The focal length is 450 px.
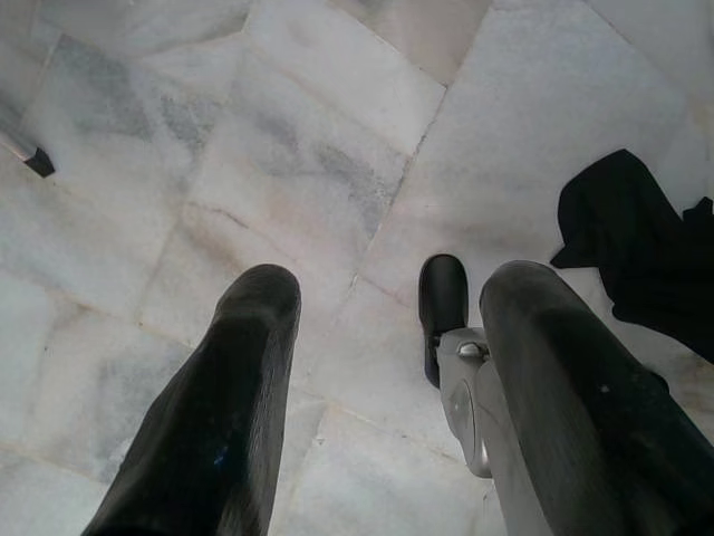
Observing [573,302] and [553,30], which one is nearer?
[573,302]

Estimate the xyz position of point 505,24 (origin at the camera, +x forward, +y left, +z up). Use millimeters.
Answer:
(602, -203, 342)

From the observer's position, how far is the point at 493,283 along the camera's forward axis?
103 mm

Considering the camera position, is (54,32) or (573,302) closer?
(573,302)

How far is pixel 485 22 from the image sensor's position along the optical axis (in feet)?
1.975

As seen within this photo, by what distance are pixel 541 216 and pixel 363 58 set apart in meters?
0.330

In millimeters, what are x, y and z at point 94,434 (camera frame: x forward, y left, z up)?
(657, 392, -240)

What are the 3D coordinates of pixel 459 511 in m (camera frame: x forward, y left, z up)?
(0.657, -0.151, -0.353)

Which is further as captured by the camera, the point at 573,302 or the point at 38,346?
the point at 38,346

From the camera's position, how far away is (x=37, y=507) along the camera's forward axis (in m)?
0.663

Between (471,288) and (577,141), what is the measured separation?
0.251 metres

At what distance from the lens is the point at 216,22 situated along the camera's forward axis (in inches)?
24.16

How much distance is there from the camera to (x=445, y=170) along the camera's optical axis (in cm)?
61.5

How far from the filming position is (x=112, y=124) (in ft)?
2.059

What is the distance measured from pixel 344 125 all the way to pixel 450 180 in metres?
0.166

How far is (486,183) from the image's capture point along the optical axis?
61.5 centimetres

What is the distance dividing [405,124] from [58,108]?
1.623 feet

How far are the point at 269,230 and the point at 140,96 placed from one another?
0.265 m

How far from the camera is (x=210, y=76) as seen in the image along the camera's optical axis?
619mm

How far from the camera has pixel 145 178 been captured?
24.89 inches

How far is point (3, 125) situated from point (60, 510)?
0.564 meters
